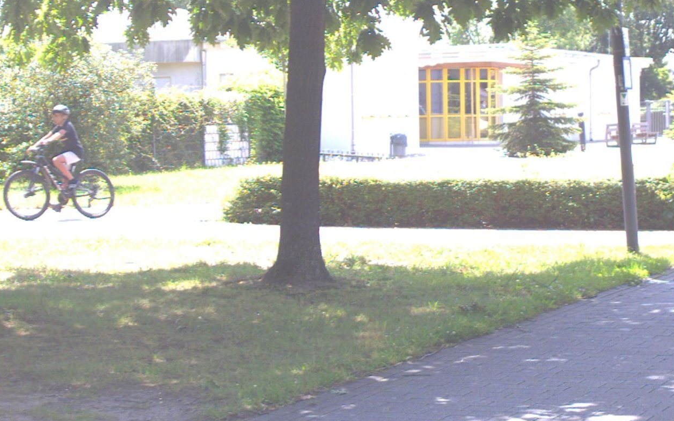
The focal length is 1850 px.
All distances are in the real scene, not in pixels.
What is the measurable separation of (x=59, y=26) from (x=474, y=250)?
16.5ft

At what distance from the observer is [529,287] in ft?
52.1

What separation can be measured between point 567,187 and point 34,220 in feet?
22.6

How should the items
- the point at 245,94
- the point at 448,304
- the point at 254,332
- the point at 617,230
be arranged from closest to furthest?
the point at 254,332
the point at 448,304
the point at 617,230
the point at 245,94

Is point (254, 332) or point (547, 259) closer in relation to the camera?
point (254, 332)

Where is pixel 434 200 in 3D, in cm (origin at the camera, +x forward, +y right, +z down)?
(2346, 123, -13)

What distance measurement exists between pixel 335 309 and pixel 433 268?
3.81 m

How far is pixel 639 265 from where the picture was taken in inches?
707

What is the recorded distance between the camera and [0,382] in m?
11.1

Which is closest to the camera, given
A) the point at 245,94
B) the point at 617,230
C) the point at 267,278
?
the point at 267,278

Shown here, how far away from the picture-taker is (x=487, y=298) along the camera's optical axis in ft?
49.4

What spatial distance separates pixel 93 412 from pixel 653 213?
1449 centimetres

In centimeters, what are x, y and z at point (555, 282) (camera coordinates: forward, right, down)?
(1644, 193, 63)

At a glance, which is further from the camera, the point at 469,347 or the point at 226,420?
the point at 469,347

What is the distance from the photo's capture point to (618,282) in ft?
53.4

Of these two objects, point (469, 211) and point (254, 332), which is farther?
point (469, 211)

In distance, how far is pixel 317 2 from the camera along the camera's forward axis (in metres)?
15.7

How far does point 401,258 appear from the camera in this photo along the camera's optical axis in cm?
1941

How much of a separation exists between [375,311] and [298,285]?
4.34 ft

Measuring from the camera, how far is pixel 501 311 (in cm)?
1402

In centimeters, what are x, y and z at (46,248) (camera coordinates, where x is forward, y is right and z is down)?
(1939, -305, 40)

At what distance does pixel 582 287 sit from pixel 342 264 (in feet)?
10.7

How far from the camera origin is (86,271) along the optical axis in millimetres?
17330
